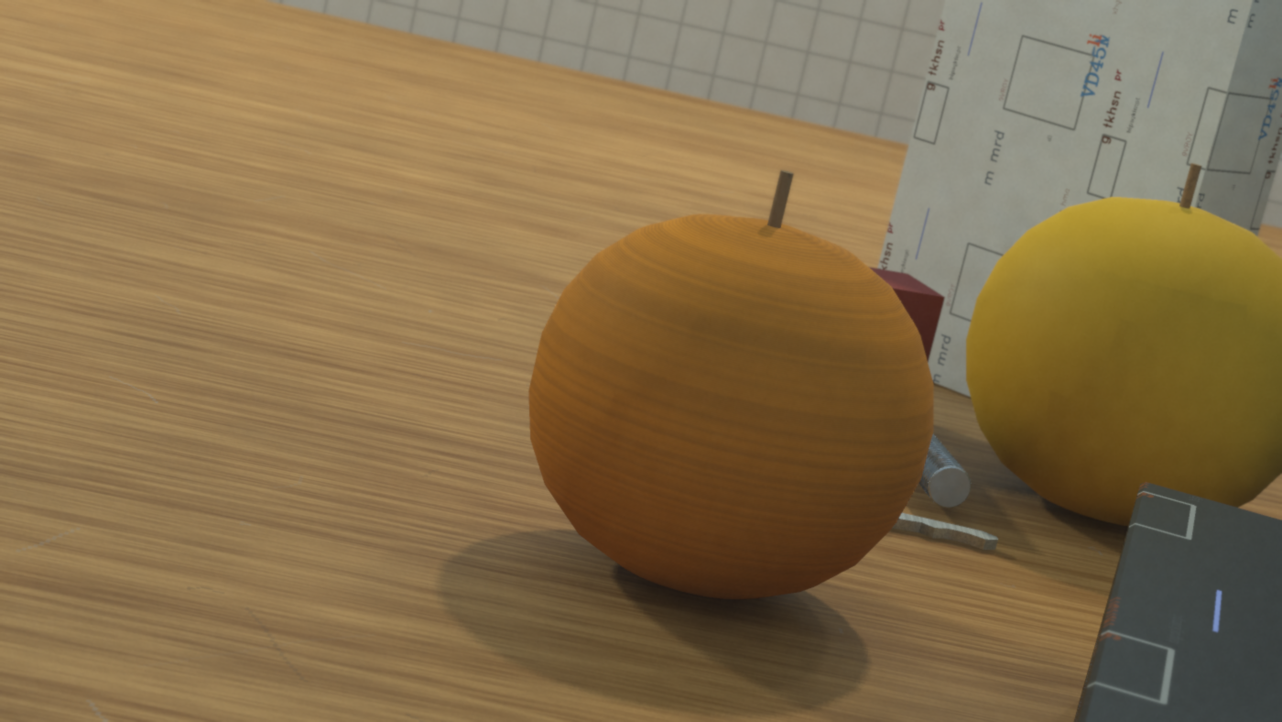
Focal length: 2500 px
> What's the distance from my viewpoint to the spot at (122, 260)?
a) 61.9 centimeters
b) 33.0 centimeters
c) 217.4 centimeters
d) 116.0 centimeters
a
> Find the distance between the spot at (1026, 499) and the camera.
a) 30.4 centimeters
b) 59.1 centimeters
b
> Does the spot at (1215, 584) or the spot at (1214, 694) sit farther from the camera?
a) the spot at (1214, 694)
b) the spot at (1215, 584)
b
